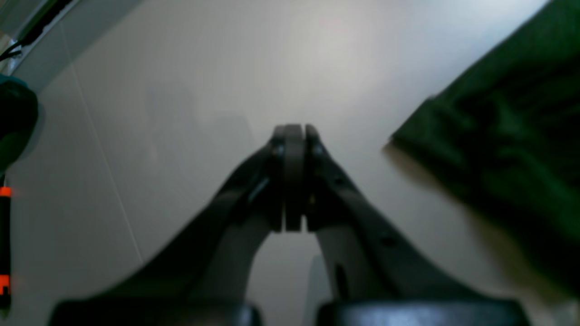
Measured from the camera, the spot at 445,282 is five centimetres away.
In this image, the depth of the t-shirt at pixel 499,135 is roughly sixteen centimetres.
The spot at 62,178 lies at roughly twenty-seven centimetres from the camera.
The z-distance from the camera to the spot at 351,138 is nineteen centimetres.
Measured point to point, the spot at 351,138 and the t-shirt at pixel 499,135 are nine centimetres apart.
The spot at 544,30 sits sixteen centimetres from the camera.
